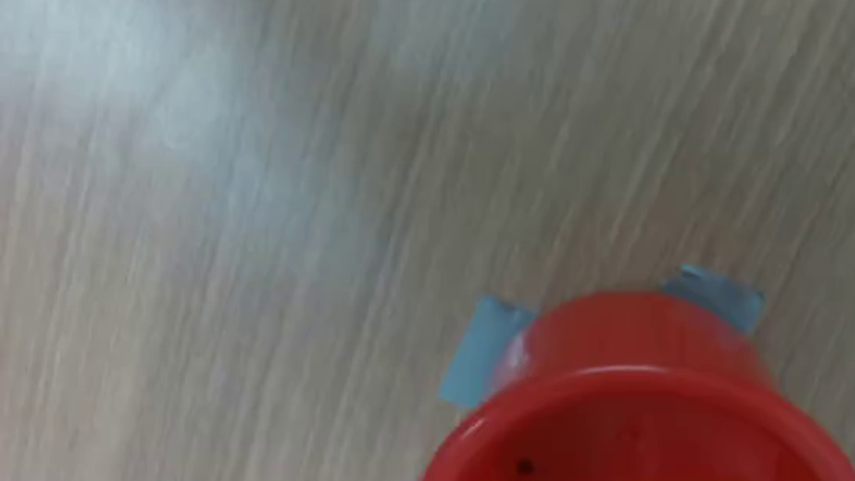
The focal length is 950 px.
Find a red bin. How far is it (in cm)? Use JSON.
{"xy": [560, 428], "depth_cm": 25.8}
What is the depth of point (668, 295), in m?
0.25
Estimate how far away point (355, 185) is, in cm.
25.4
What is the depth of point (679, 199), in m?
0.24
